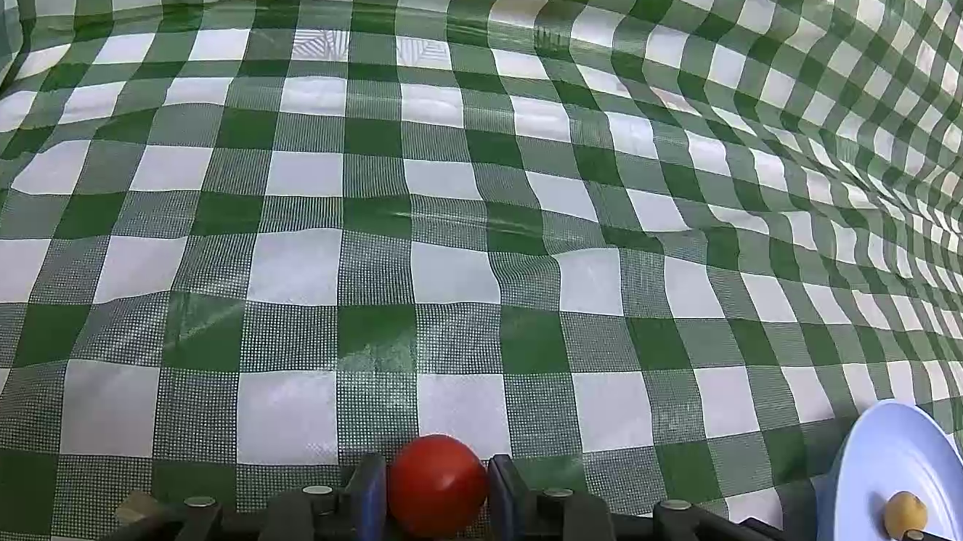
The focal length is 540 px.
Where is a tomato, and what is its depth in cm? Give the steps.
Position in the image: (437, 482)
Edge pixels: (437, 435), (437, 537)
Apparent size = 537 - 435 = 102 px
Physical size ≈ 2.9 cm
Distance from the camera = focal length * physical size / apparent size = 540 * 2.9 / 102 = 15.4 cm
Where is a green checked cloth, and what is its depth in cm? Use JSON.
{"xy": [614, 171], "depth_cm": 27.8}
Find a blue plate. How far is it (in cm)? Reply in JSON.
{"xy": [897, 449], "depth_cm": 21.8}
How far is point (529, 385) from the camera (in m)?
0.198
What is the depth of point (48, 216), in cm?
17.6
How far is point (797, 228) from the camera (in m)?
0.294
